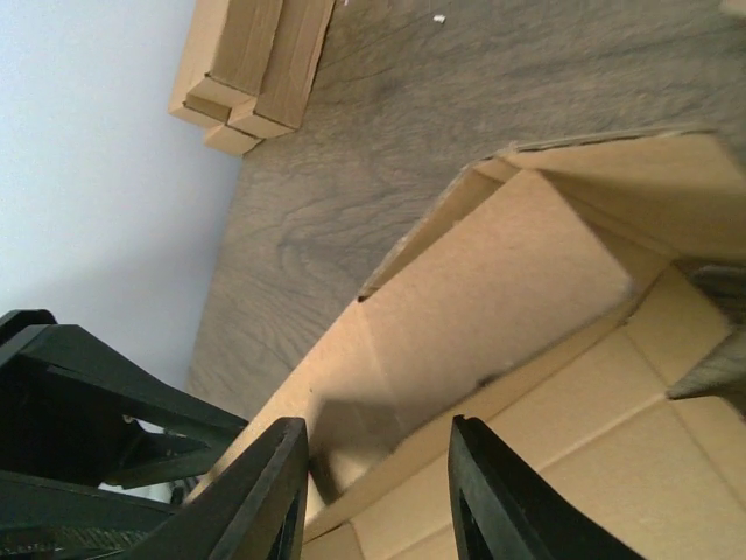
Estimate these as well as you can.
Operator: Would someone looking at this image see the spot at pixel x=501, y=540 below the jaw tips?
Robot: Yes.
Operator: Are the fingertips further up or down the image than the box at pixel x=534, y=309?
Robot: Down.
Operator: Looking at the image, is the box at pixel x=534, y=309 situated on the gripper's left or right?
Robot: Right.
